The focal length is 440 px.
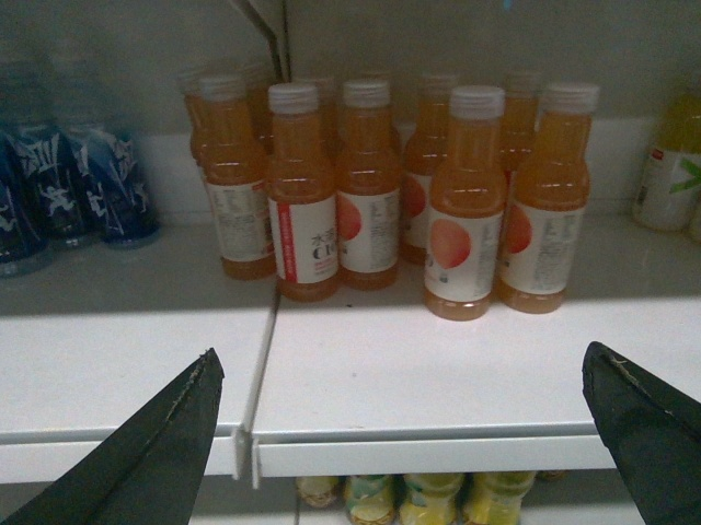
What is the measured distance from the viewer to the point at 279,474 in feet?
1.036

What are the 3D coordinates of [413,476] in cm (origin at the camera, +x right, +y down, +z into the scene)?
(5.4, 21.1, 46.0)

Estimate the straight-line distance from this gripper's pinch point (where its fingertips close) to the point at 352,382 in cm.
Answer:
25.7

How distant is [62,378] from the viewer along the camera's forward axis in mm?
346

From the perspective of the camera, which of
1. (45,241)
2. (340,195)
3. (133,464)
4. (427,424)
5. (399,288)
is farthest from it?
(45,241)

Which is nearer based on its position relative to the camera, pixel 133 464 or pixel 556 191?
pixel 133 464

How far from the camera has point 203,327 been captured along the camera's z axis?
40.1 cm

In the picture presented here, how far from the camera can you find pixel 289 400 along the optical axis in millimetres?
333

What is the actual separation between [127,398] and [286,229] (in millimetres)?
184

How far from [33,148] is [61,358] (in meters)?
0.252

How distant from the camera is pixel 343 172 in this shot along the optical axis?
397mm

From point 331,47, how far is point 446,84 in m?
0.157

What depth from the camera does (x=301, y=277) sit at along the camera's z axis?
423mm

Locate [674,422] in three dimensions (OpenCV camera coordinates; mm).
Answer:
(53, 25, 75)

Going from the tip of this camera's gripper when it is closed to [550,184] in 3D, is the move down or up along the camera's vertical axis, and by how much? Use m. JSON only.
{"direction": "up", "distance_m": 0.097}

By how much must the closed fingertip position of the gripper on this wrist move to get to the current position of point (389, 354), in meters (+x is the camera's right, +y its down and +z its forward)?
(0.015, 0.046, 0.274)

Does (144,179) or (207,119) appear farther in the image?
(144,179)

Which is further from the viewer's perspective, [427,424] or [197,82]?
[197,82]

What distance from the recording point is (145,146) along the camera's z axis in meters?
0.538

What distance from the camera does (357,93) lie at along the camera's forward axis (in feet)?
1.201

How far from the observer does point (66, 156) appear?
49.3 centimetres

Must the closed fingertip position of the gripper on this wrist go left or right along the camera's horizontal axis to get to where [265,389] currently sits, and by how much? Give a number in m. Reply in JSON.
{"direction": "left", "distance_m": 0.083}

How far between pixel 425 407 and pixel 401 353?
60 millimetres

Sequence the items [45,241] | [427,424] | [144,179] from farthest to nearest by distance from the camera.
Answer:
1. [144,179]
2. [45,241]
3. [427,424]

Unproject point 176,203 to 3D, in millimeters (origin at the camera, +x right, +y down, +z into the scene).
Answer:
(-240, -92, 575)

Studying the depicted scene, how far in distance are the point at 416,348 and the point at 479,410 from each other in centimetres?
7.8

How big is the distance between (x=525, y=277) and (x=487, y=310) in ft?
0.152
